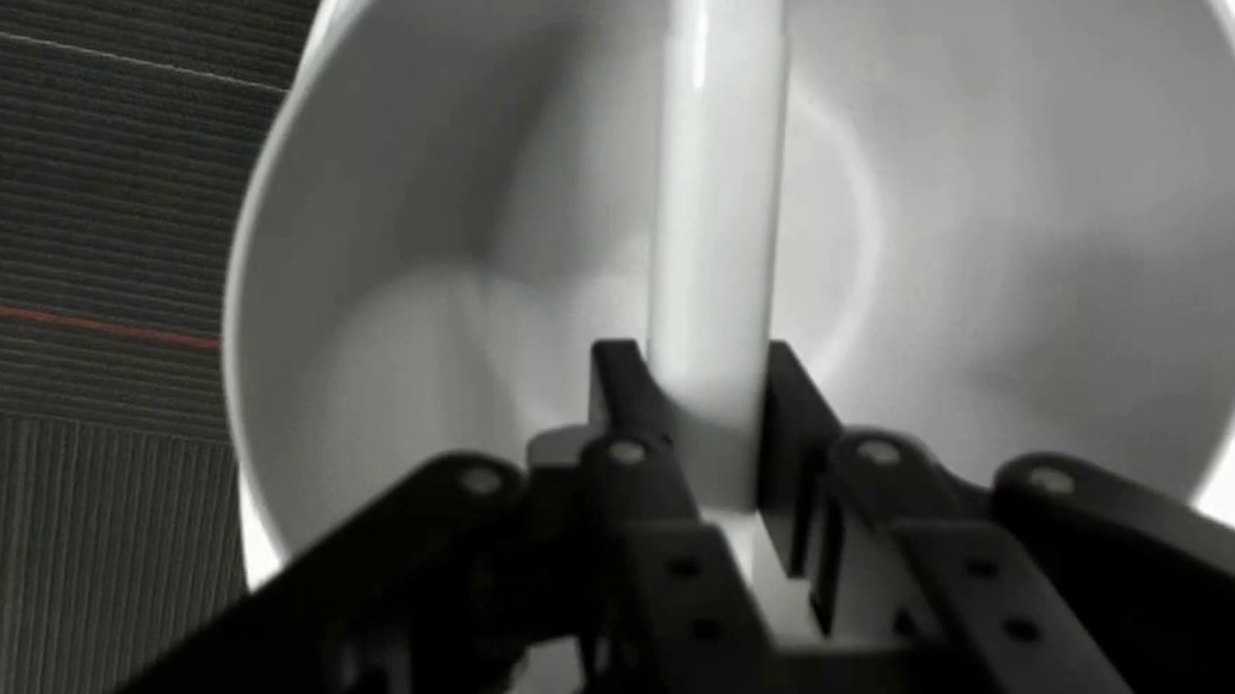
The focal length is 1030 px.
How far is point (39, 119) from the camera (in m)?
0.883
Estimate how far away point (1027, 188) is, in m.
0.205
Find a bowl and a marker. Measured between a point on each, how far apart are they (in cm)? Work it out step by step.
Bowl: pixel (1123, 128), depth ≈ 18.1 cm
Marker: pixel (724, 170), depth ≈ 14.4 cm
Gap in the image plane ≈ 7.9 cm
Depth gap = 18.1 - 14.4 = 3.7 cm
Total distance = sqrt(gap in the image plane^2 + depth gap^2) = sqrt(7.9^2 + 3.7^2) = 8.7 cm
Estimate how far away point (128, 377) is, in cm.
95.8
